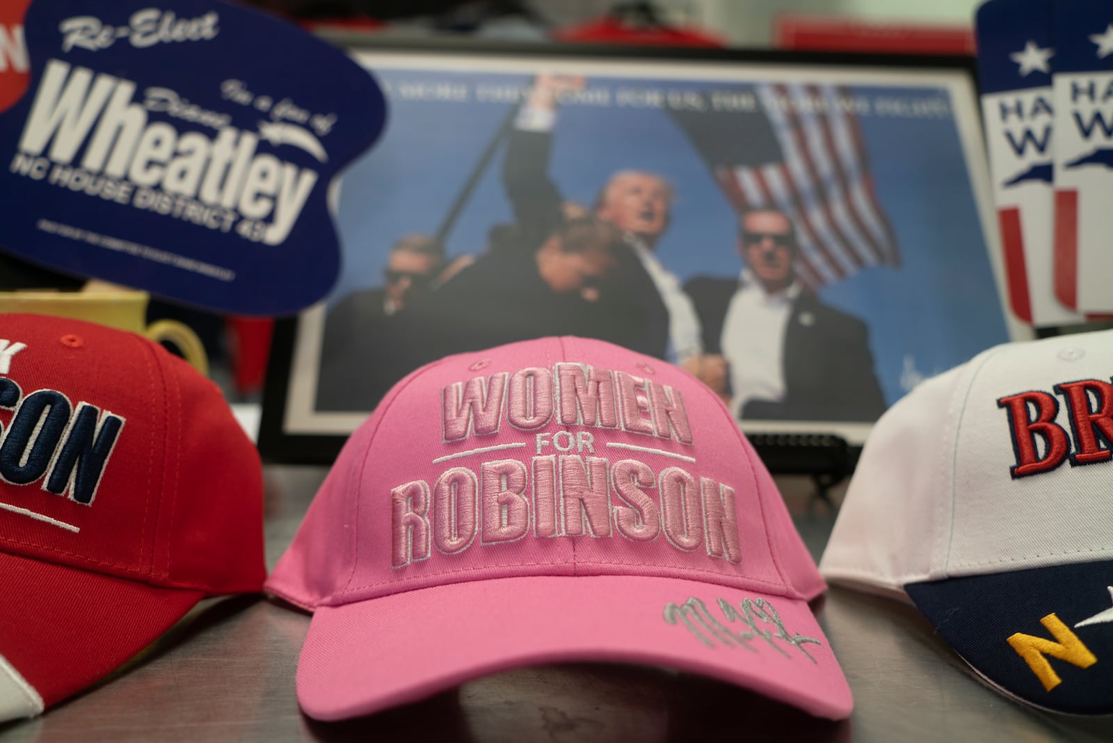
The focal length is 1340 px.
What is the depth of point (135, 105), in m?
0.632
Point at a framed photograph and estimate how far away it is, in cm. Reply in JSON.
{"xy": [654, 227], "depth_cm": 70.4}
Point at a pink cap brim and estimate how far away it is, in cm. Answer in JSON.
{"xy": [560, 633], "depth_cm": 41.9}
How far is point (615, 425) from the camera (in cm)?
48.5
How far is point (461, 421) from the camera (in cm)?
48.7
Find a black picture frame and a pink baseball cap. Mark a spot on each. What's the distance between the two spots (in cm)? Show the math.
Black picture frame: at (748, 62), depth ≈ 75.7 cm
Pink baseball cap: at (551, 537), depth ≈ 46.1 cm
Offset in the image plane ≈ 25.7 cm
Depth offset = 75.7 − 46.1 = 29.6 cm
Total distance = √(offset in the image plane² + depth offset²) = √(25.7² + 29.6²) = 39.2 cm
